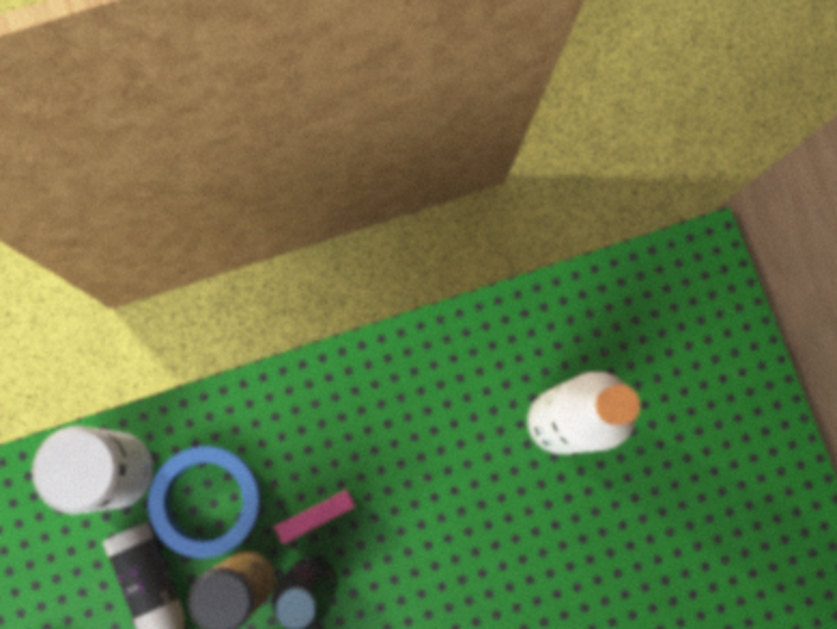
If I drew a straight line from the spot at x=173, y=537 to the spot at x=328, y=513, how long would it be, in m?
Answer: approx. 0.150 m
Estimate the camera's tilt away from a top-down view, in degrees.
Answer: approx. 12°
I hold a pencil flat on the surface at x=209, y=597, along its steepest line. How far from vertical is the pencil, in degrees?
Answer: approx. 90°
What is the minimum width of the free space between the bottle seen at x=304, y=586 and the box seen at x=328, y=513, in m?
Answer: approx. 0.021 m
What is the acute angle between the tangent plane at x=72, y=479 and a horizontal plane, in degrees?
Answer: approx. 0°
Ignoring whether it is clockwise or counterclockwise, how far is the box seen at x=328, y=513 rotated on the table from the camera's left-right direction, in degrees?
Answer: approx. 28°
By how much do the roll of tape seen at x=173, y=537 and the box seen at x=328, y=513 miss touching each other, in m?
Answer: approx. 0.021 m
